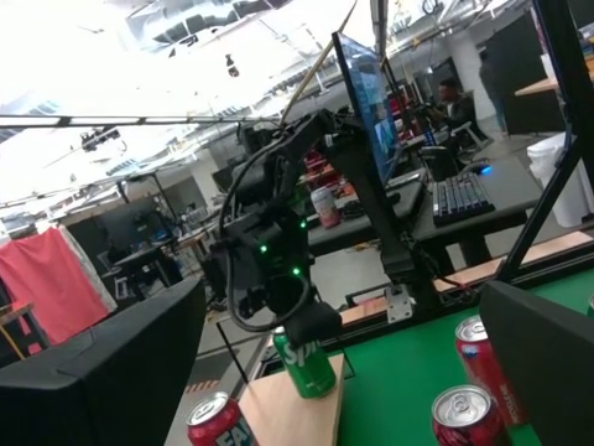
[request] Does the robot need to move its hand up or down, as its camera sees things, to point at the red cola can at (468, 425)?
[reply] Down, in the camera frame.
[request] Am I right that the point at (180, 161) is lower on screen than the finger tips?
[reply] No.
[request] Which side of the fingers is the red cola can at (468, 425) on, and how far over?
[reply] Probably 129 mm to the right.
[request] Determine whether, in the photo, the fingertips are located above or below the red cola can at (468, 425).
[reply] In the photo, the fingertips are above the red cola can at (468, 425).
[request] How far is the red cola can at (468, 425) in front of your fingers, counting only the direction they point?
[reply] About 171 mm, forward only.
